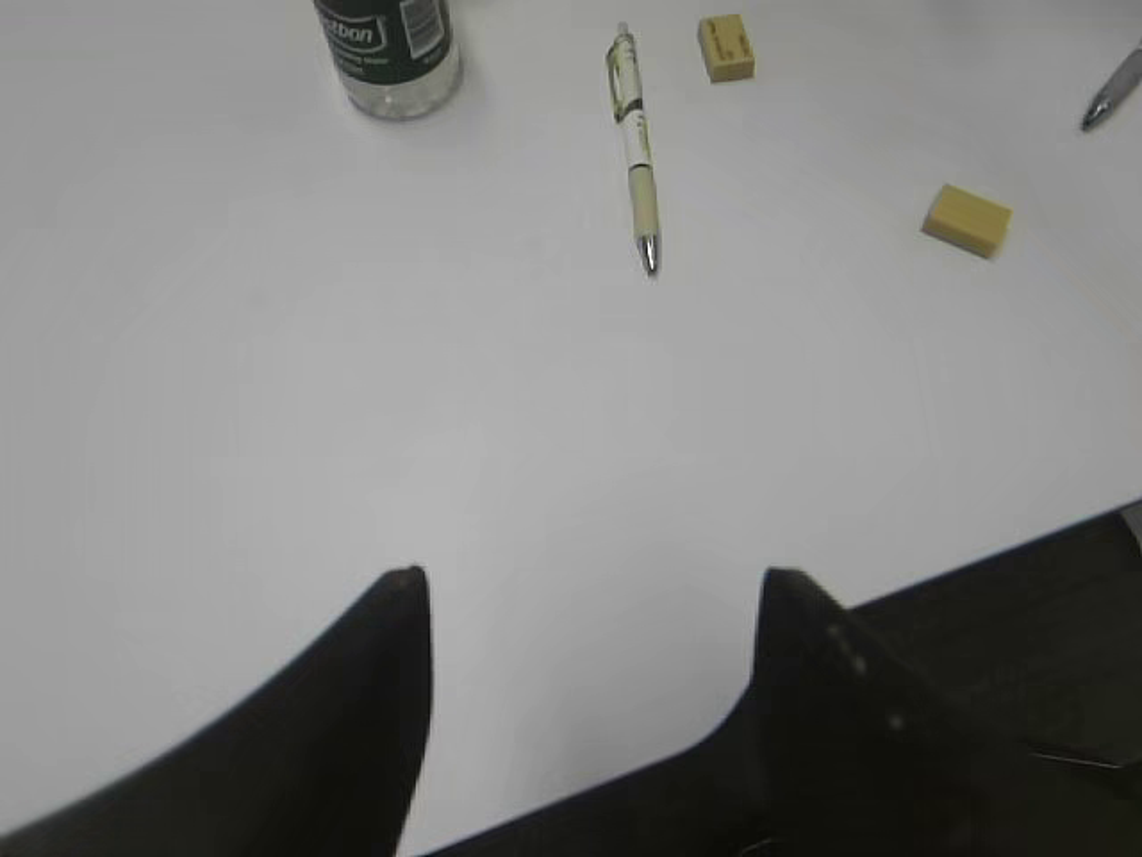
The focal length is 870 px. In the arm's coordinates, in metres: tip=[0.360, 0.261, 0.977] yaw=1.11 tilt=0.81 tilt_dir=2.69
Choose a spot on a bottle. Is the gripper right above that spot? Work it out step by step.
Bottle: pixel (395, 49)
Going straight down, the gripper lands at: (583, 738)
Error right in the image ≈ -0.084 m
Error up in the image ≈ 0.280 m
Image right, in the arm's axes = (cos(yaw), sin(yaw)) = (cos(1.11), sin(1.11)) = (0.445, 0.896)
Image up, in the arm's axes = (-sin(yaw), cos(yaw)) = (-0.896, 0.445)
Move = error right * image right + error up * image up = -0.084 * (0.445, 0.896) + 0.280 * (-0.896, 0.445) = (-0.288, 0.049) m
New position = tip + move = (0.360, 0.261) + (-0.288, 0.049) = (0.072, 0.310) m
Distance to move = sqrt((-0.288)^2 + 0.049^2) = 0.292 m
Lined up (within 0.02 m)? 0.292 >= 0.02, so no
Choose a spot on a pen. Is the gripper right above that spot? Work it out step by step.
Pen: pixel (625, 79)
Going straight down, the gripper lands at: (583, 738)
Error right in the image ≈ 0.019 m
Error up in the image ≈ 0.299 m
Image right, in the arm's axes = (cos(yaw), sin(yaw)) = (cos(1.11), sin(1.11)) = (0.445, 0.896)
Image up, in the arm's axes = (-sin(yaw), cos(yaw)) = (-0.896, 0.445)
Move = error right * image right + error up * image up = 0.019 * (0.445, 0.896) + 0.299 * (-0.896, 0.445) = (-0.259, 0.150) m
New position = tip + move = (0.360, 0.261) + (-0.259, 0.150) = (0.101, 0.411) m
Distance to move = sqrt((-0.259)^2 + 0.150^2) = 0.299 m
Lined up (within 0.02 m)? 0.299 >= 0.02, so no
